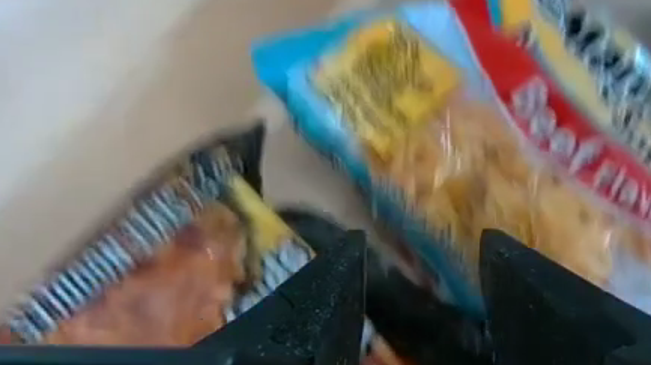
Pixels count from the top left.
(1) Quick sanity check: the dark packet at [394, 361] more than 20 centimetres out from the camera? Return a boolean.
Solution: False
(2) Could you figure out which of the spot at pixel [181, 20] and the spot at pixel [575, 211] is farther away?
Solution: The spot at pixel [181, 20]
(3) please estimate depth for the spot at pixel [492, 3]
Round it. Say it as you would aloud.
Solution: Fourteen centimetres
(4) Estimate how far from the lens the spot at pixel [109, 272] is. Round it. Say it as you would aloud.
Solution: Twelve centimetres
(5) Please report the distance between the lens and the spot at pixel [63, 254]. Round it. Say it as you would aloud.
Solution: Sixteen centimetres
